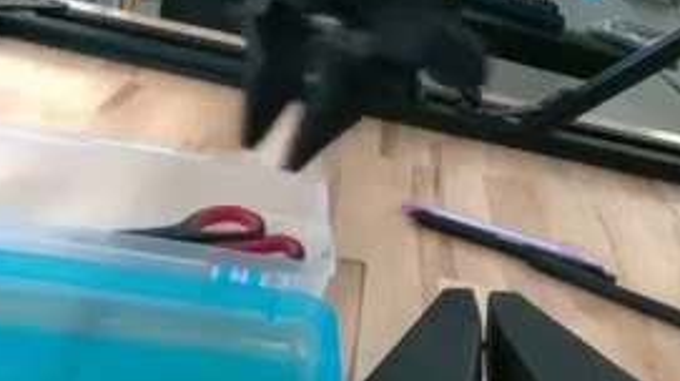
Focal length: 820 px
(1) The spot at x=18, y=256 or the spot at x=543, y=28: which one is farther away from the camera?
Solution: The spot at x=543, y=28
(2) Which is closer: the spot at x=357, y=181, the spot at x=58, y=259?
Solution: The spot at x=58, y=259
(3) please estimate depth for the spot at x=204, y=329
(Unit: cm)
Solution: About 36.0 centimeters
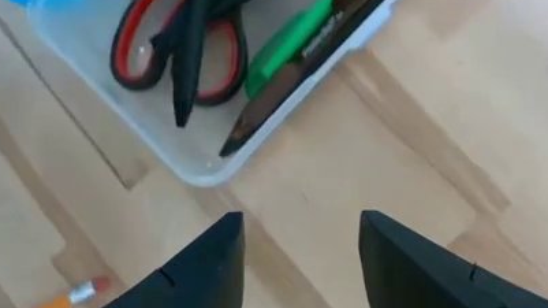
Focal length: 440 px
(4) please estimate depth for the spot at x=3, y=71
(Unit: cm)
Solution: About 25.2 centimeters
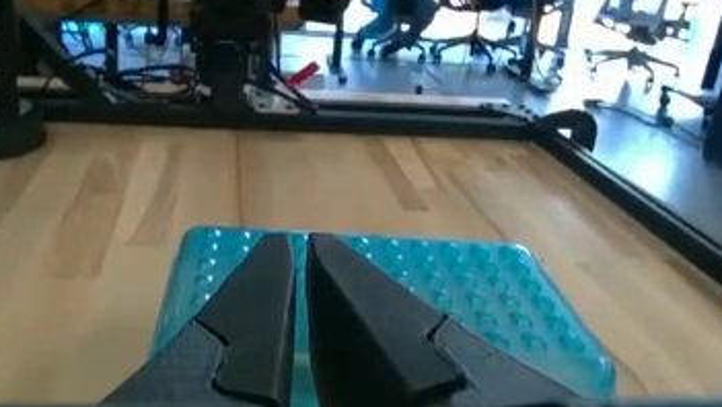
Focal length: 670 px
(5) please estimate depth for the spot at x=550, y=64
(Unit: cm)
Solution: About 466.1 centimeters
